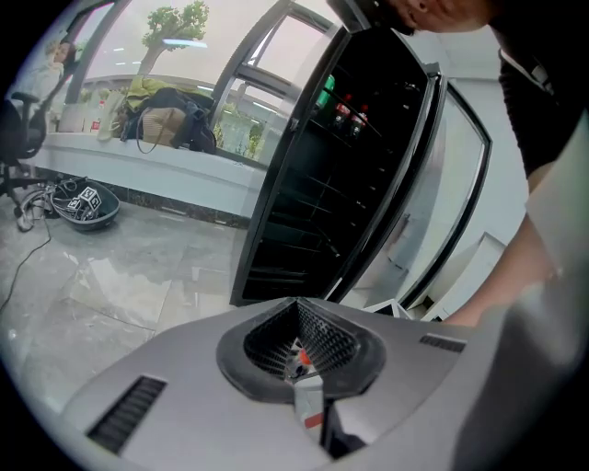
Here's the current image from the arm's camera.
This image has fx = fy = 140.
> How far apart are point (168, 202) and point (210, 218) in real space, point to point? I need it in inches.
11 inches
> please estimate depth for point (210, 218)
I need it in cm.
76 centimetres
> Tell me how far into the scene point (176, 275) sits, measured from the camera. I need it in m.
0.40 metres
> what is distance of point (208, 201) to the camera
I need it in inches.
28 inches
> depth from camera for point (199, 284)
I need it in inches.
17 inches
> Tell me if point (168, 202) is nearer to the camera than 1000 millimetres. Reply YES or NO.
YES
